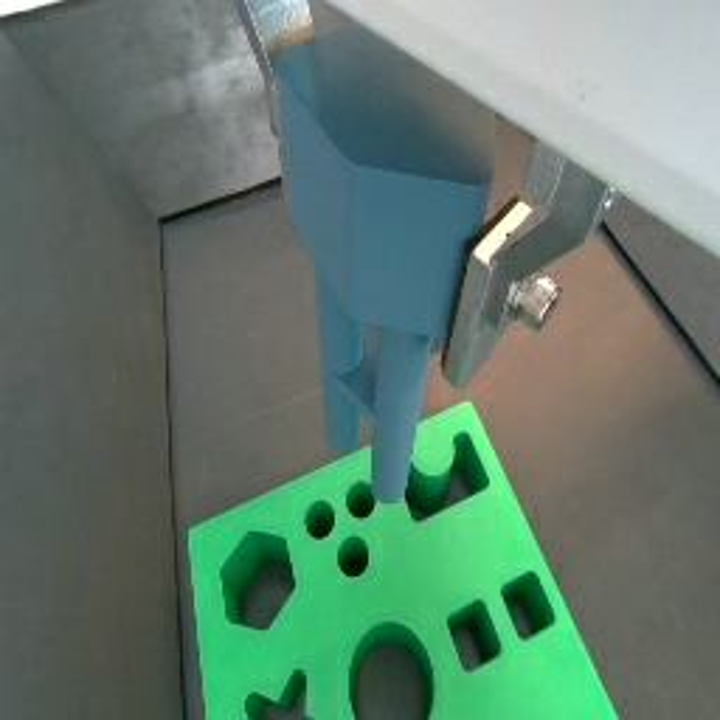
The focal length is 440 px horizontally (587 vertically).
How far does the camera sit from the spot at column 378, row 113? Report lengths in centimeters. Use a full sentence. In this image, the depth of the spot at column 378, row 113 is roughly 12.4 cm.
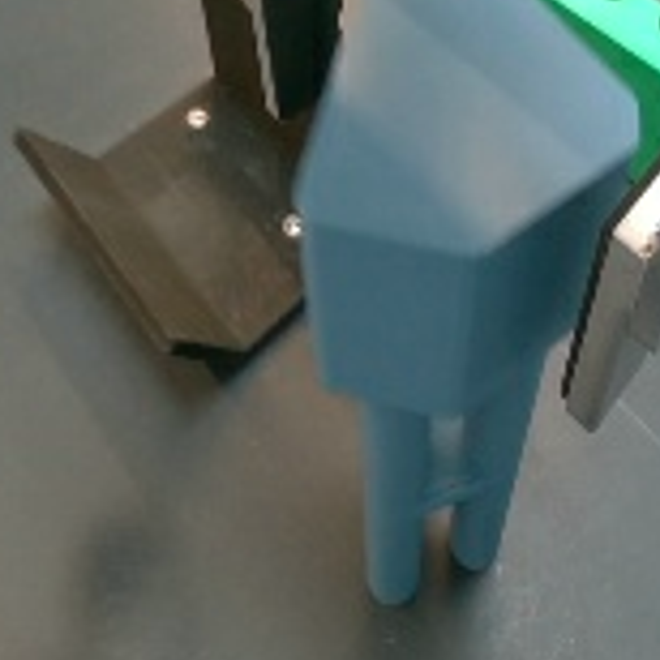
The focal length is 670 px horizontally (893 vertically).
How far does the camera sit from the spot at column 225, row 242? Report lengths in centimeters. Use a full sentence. In this image, the depth of the spot at column 225, row 242 is roughly 30.7 cm.
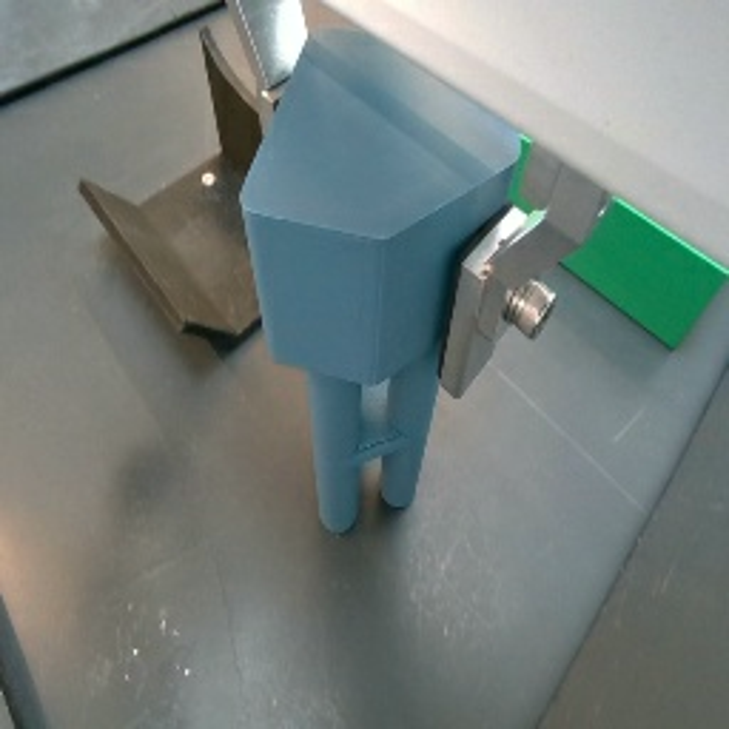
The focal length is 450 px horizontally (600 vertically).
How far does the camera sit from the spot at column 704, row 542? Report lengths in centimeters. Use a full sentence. In this image, the depth of the spot at column 704, row 542 is roughly 19.0 cm.
